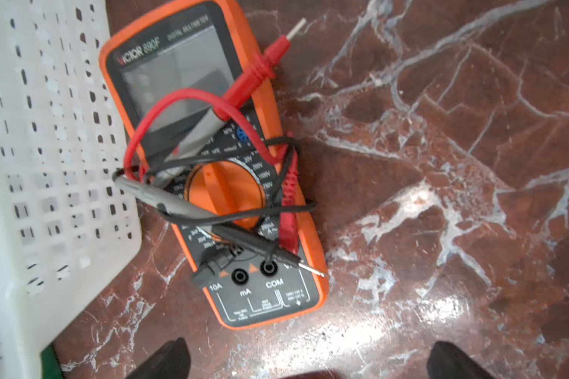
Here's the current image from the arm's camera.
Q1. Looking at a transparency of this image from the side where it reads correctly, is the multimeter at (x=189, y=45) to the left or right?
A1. left

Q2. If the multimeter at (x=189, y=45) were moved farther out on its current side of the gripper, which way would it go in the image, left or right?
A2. left

